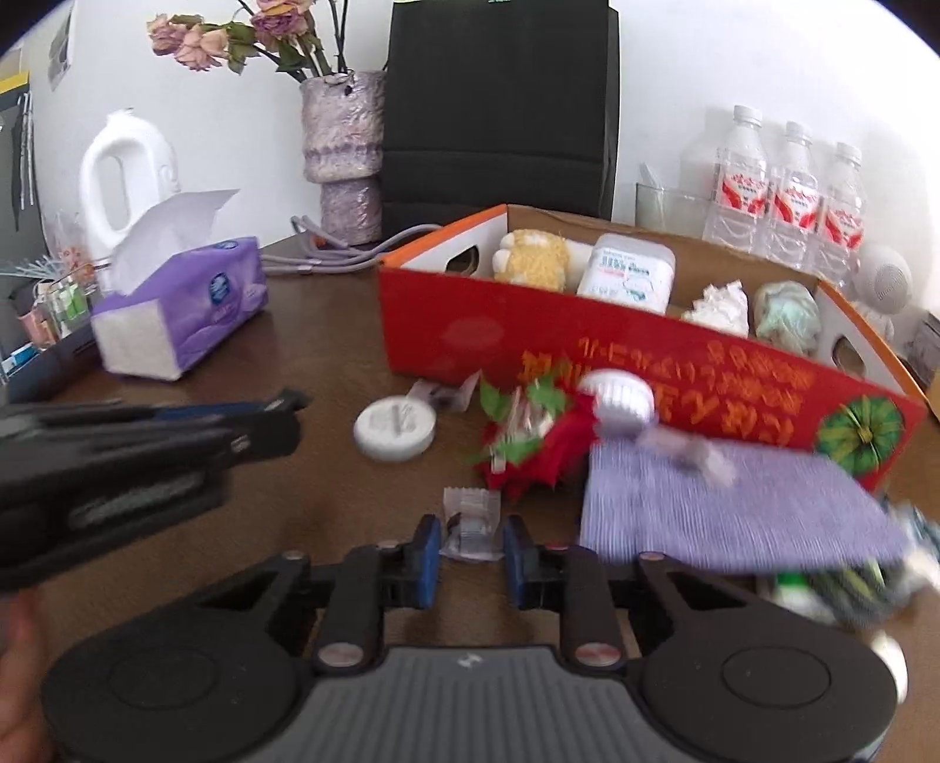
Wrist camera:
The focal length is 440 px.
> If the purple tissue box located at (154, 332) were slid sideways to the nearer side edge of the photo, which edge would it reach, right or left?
left
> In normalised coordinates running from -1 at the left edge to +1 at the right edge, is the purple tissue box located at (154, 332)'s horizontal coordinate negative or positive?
negative
